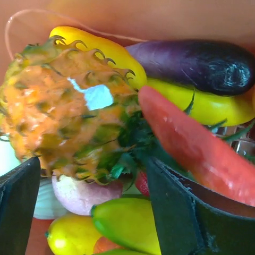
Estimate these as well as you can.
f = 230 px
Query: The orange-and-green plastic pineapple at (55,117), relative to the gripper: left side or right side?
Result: Left
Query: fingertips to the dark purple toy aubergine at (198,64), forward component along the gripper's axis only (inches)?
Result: 3.3 inches
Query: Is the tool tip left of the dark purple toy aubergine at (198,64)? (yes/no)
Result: Yes
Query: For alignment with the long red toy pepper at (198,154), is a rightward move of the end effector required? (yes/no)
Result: Yes
